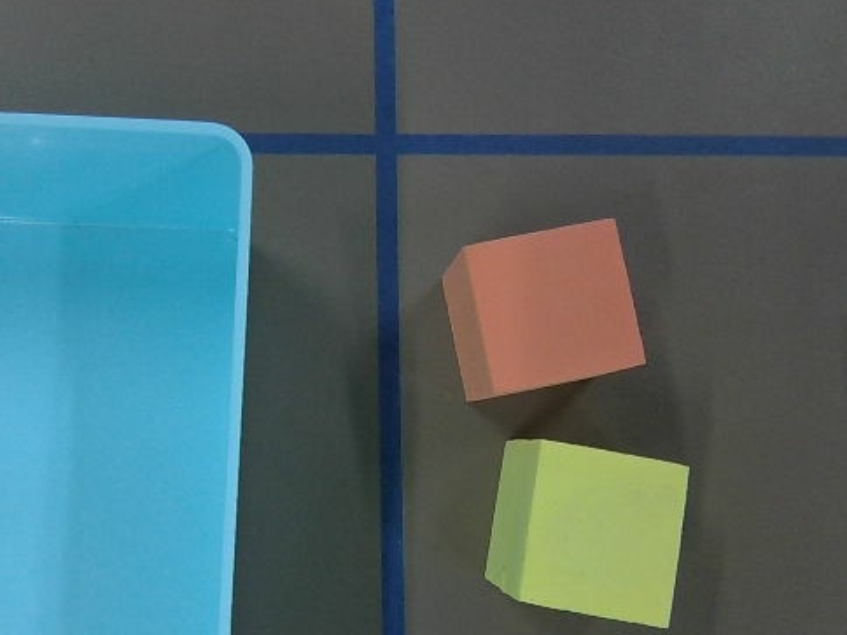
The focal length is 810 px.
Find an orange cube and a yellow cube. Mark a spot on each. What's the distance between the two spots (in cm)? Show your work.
Orange cube: at (546, 310), depth ≈ 32.4 cm
Yellow cube: at (588, 532), depth ≈ 31.8 cm
Difference in the image plane ≈ 8.9 cm
Depth difference = 32.4 − 31.8 = 0.6 cm
Distance = √(difference in the image plane² + depth difference²) = √(8.9² + 0.6²) = 8.9 cm
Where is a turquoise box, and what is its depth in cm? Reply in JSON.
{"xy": [4, 452], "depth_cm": 36.4}
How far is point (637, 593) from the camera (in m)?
0.318
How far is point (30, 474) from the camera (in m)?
0.364
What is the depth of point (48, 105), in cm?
38.0
